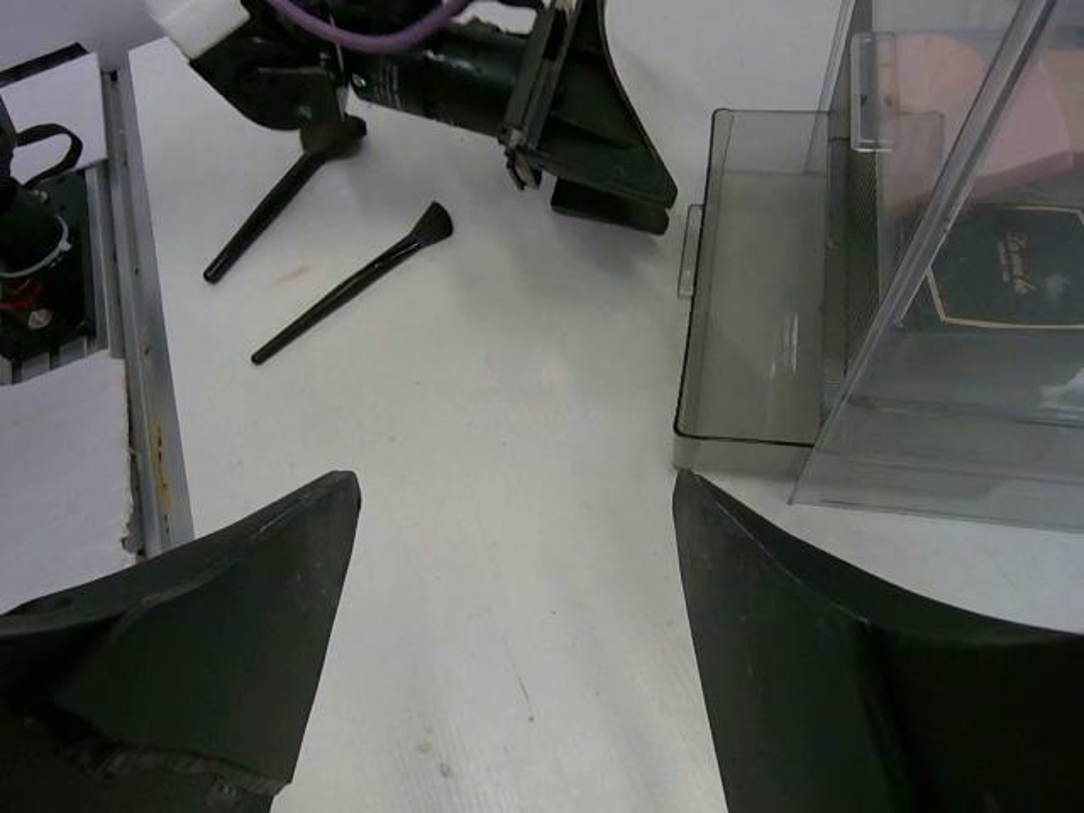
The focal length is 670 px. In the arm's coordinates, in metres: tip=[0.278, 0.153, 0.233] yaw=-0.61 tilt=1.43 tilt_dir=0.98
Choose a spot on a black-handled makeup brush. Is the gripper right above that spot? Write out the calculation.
Black-handled makeup brush: pixel (434, 227)
Where the gripper would land: (584, 667)
Offset right in the picture ≈ -0.102 m
Offset up in the picture ≈ 0.307 m
Picture right, in the arm's axes = (cos(yaw), sin(yaw)) = (cos(-0.61), sin(-0.61)) = (0.820, -0.573)
Picture up, in the arm's axes = (-sin(yaw), cos(yaw)) = (0.573, 0.820)
Move = offset right × picture right + offset up × picture up = -0.102 × (0.820, -0.573) + 0.307 × (0.573, 0.820) = (0.092, 0.310) m
New position = tip + move = (0.278, 0.153) + (0.092, 0.310) = (0.370, 0.463) m
Length of the move = √(0.092² + 0.310²) = 0.323 m
Lined up (within 0.02 m)? 0.323 ≥ 0.02, so no
